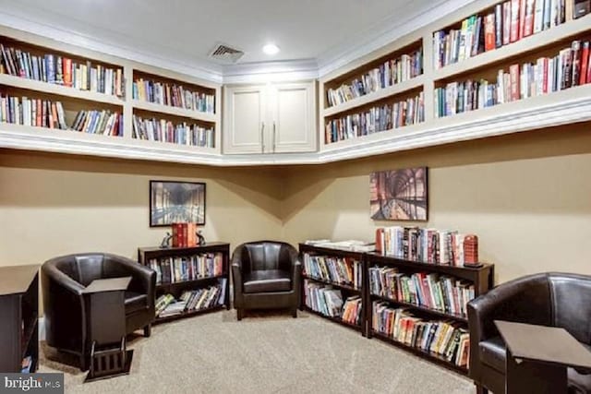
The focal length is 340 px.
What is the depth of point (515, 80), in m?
2.381
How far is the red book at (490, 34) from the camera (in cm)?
247.3
